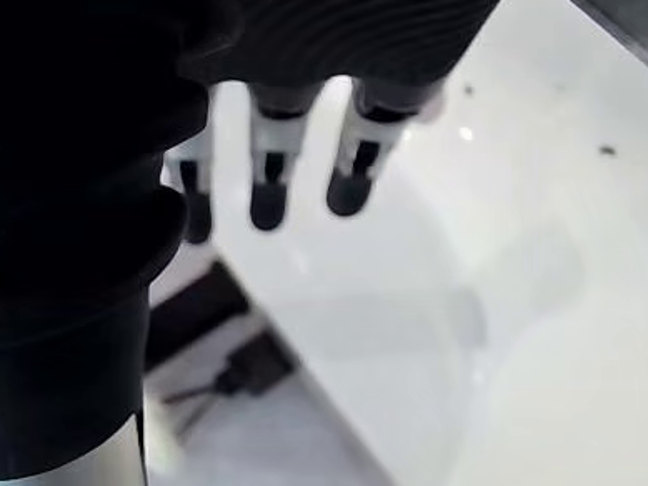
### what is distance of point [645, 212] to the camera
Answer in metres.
0.219 m.

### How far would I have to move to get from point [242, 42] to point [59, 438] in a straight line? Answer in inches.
Just about 2.5 in.

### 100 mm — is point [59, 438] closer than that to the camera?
yes

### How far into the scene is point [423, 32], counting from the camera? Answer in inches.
About 3.3 in.

